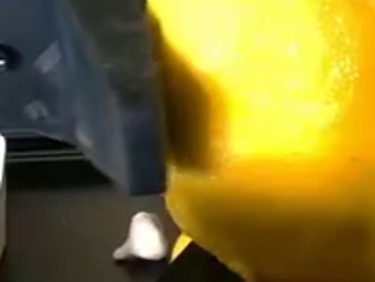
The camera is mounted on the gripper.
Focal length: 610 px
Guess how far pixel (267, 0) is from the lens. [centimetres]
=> 7
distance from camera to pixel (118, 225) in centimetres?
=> 51
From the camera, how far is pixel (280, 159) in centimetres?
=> 7
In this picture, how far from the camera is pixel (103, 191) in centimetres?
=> 56
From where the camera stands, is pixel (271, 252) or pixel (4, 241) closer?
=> pixel (271, 252)
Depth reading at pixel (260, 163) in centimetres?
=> 7
